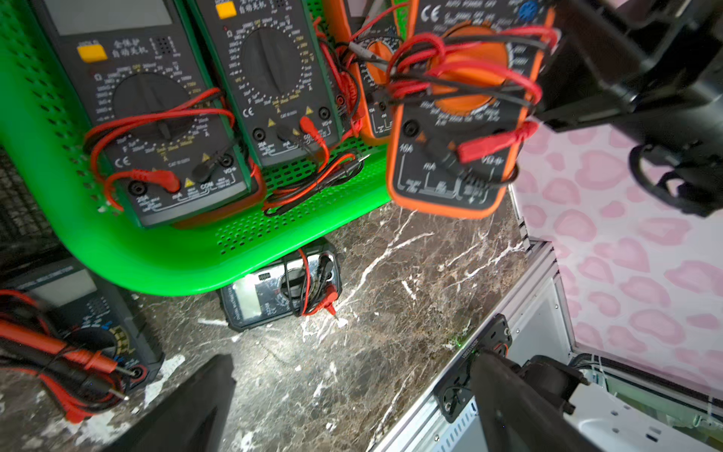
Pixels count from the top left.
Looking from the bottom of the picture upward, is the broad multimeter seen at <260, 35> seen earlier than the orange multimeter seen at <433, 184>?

No

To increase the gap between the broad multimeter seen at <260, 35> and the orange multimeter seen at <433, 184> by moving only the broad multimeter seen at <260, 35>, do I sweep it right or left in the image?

Left

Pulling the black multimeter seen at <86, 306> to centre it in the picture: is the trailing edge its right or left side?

Left

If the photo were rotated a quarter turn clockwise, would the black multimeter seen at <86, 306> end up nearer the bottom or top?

Top

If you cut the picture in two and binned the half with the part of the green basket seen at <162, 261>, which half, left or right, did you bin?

Left

